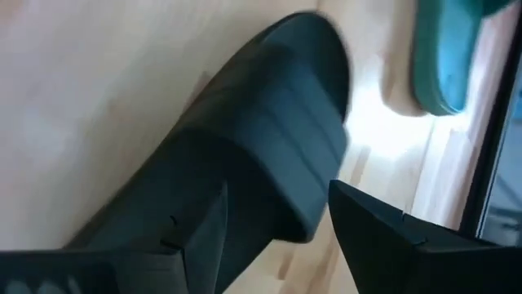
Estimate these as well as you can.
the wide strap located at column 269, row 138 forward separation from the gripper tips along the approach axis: 3 cm.
